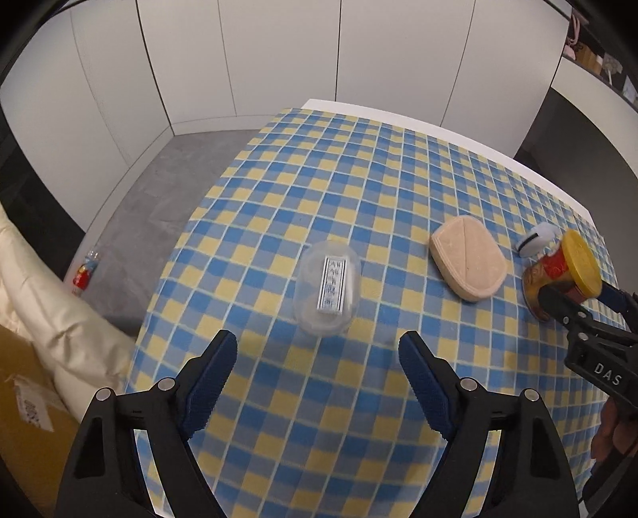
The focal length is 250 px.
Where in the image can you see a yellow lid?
(583, 263)

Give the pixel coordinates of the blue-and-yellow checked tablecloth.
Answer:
[359,191]

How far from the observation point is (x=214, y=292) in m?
0.15

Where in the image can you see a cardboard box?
(24, 399)

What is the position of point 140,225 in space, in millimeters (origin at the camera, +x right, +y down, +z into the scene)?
(-689, -173, 766)

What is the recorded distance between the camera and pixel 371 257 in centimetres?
16.3

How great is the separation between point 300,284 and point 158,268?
0.74 meters

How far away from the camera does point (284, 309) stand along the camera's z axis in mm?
145

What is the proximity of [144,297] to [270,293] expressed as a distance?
0.71 meters

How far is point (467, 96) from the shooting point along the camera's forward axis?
665mm

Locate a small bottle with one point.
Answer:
[82,275]

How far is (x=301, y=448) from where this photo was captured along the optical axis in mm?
106

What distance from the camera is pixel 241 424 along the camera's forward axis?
0.11 meters

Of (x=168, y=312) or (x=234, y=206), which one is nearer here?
(x=168, y=312)

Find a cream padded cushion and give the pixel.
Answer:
[40,287]

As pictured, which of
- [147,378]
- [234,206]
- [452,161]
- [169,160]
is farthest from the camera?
[169,160]

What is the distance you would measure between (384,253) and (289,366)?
9.7 cm

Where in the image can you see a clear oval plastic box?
[327, 289]

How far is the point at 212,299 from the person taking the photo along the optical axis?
5.77 inches

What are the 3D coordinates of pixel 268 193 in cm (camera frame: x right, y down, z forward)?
(-4.0, -6.3, 19.1)

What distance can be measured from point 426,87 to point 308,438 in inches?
43.22

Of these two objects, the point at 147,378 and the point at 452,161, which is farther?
the point at 452,161

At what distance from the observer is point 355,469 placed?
0.10 metres
